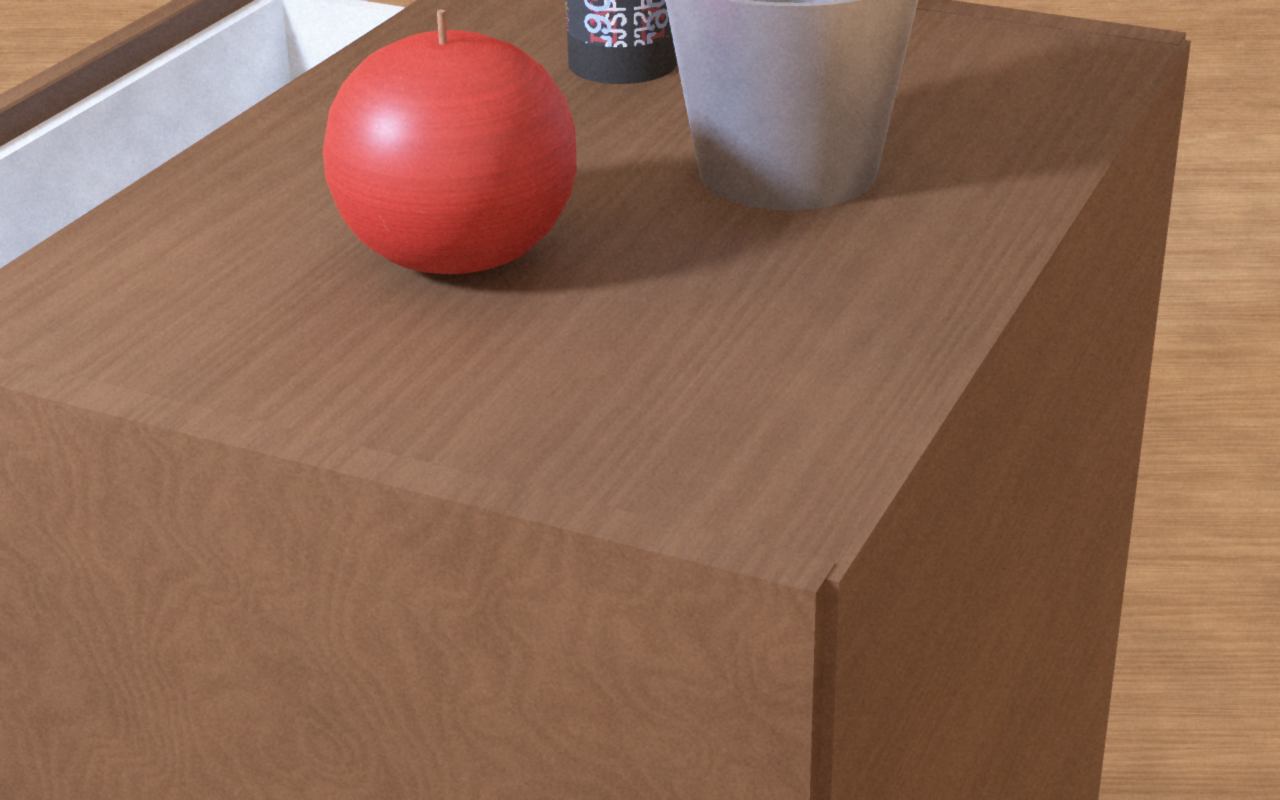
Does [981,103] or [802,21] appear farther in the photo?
[981,103]

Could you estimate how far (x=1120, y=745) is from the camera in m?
1.200

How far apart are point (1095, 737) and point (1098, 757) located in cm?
2.7

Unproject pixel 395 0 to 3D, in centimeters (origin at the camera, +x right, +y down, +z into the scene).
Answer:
(-26.2, -42.9, 226.5)

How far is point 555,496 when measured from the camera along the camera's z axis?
0.557 m

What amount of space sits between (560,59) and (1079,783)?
0.408m

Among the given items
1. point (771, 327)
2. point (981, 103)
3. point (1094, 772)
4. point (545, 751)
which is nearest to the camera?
point (545, 751)

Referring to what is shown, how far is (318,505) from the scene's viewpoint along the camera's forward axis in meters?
0.579

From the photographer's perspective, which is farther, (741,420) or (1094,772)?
(1094,772)

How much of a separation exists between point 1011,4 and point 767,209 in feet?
5.230

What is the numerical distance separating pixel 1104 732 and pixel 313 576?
524 millimetres

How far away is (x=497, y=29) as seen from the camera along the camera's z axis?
0.853 metres

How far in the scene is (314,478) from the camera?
57.5 cm

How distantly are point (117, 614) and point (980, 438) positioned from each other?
0.872ft

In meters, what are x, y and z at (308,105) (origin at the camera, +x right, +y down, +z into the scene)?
(-0.124, -0.110, 0.789)

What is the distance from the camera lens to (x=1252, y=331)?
5.279 ft

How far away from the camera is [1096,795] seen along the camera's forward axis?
102.0 cm

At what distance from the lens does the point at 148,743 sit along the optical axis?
66.3 centimetres

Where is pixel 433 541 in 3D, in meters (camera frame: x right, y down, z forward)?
(-0.055, 0.038, 0.567)

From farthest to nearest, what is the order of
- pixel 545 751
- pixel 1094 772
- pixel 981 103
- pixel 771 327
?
pixel 1094 772
pixel 981 103
pixel 771 327
pixel 545 751

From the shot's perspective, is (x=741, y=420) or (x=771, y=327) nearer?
(x=741, y=420)

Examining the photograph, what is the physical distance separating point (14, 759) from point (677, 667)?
267 mm

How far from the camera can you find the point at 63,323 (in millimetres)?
646
